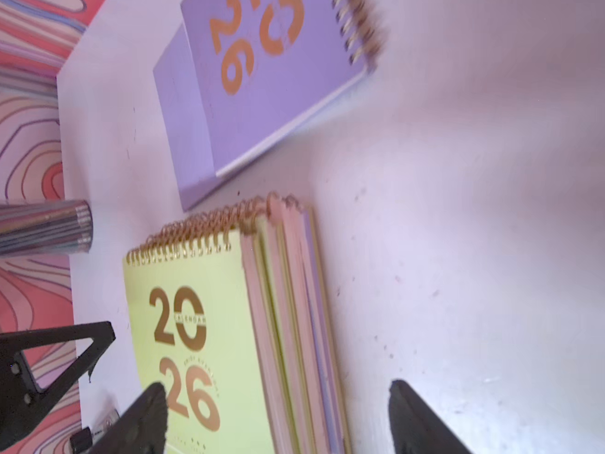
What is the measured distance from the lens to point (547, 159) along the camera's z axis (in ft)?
0.447

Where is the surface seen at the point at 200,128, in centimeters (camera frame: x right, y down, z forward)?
(-9.6, -8.6, 28.2)

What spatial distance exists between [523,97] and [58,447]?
0.876m

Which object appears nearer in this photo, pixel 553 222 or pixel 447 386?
pixel 553 222

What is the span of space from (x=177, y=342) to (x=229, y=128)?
0.497ft

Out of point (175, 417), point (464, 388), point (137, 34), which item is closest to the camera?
point (464, 388)

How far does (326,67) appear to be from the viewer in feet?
0.602

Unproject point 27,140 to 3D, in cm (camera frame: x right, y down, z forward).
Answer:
(-55.4, -16.3, 58.1)

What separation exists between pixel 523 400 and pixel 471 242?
6.8cm

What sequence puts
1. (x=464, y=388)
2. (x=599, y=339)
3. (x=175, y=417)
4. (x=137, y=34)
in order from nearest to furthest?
(x=599, y=339), (x=464, y=388), (x=175, y=417), (x=137, y=34)

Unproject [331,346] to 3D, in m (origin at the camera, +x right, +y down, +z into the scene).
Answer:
(0.017, 0.071, 0.201)

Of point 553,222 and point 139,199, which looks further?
point 139,199

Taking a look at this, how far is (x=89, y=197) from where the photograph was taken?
1.600 feet

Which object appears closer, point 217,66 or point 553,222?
point 553,222

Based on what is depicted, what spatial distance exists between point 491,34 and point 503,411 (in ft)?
0.525

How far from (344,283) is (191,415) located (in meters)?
0.136

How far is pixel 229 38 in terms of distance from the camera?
0.752 ft

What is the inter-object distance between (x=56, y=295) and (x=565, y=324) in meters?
0.779

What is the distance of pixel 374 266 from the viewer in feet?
0.611

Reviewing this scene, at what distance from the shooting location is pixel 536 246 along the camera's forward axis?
0.140 metres

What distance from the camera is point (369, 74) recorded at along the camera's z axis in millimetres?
182

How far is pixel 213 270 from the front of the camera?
0.577ft

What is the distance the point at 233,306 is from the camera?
169mm
